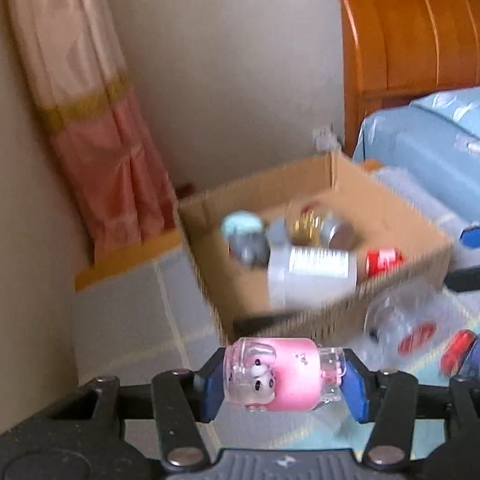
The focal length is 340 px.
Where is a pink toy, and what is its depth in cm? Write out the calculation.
Location: (273, 373)
Opposite edges: (283, 411), (284, 339)
Apparent span = √((284 − 283)² + (411 − 339)²) = 72 px
Physical span ≈ 2.9 cm
Depth = focal length × physical span / apparent span = 340 × 2.9 / 72 = 13.7 cm
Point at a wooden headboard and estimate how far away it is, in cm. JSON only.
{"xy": [421, 30], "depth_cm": 89.2}
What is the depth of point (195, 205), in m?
0.43
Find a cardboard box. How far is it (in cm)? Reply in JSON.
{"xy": [385, 222], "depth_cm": 42.7}
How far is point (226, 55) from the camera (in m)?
0.89
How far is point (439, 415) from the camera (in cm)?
9.1
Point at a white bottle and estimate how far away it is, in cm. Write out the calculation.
Location: (303, 276)
Opposite edges: (267, 277), (356, 277)
Apparent span = 356 − 267 = 89 px
Physical span ≈ 8.0 cm
Depth = focal length × physical span / apparent span = 340 × 8.0 / 89 = 30.6 cm
